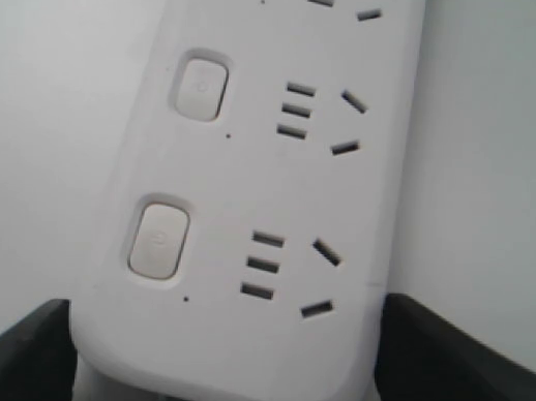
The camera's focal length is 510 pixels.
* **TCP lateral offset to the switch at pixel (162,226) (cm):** 1.5 to the left
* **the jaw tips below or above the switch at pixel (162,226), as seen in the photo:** below
